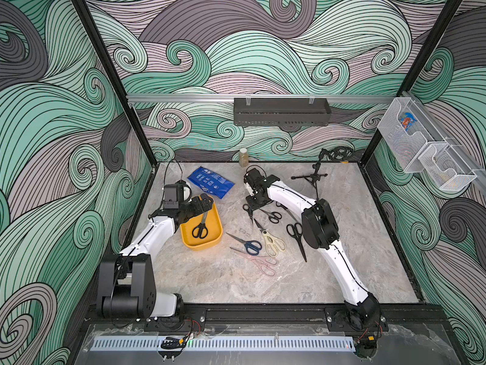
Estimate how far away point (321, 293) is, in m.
0.805
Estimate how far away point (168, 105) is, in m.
1.017
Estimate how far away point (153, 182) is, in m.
1.149
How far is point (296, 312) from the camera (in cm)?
77.4
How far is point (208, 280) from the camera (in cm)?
83.7
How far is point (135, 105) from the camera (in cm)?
101.7
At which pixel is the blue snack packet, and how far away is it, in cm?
(211, 182), 110.6 cm
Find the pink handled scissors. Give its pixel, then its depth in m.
(266, 263), 0.871 m
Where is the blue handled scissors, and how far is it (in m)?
(252, 247), 0.911 m
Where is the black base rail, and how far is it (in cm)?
(406, 318), 75.9 cm
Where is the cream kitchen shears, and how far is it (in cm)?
(273, 244), 92.0 cm
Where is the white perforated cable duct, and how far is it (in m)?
(107, 343), 0.705 m
